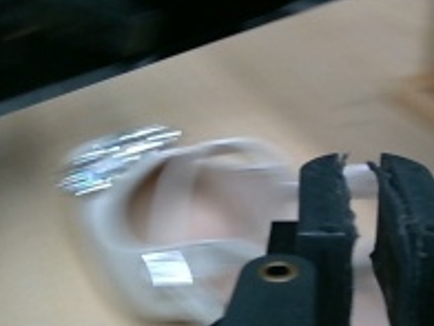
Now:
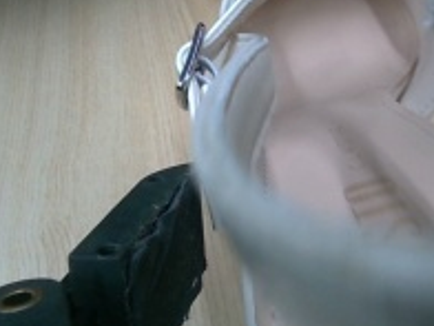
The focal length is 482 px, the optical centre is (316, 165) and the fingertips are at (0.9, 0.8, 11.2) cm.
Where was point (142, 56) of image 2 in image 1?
[48, 268]
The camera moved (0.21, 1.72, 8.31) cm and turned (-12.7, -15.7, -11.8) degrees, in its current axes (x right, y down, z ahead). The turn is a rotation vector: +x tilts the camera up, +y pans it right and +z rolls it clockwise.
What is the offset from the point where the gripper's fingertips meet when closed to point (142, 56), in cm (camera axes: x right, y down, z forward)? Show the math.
Same point in image 1: (48, 268)
Lens distortion: small
With the camera's turn undone = (48, 268) rotated by (12.7, 15.7, 11.8) degrees = (200, 117)
Shift in y = 117 - 56 = 61 px
Pixels from centre = 117 - 165 = -48 px
Depth = (focal length * move down - pixels from centre * move ahead) / shift = (482 * 1.72 - (-48) * 8.31) / 61 = (829.04 - (-398.88)) / 61 = 1227.92 / 61 = 20.1 cm
Right of the camera = (x - centre x) * depth / focal length = (142 - 316) * 20.1 / 482 = -7.3 cm
Down from the camera = (y - centre y) * depth / focal length = (56 - 165) * 20.1 / 482 = -4.5 cm
From the fingertips = (right, down, depth) - fingertips = (-7.3, -4.5, 20.1) - (0.9, 0.8, 11.2) = (-8.2, -5.3, 8.9) cm
If I closed now, would that point be between the fingertips? no
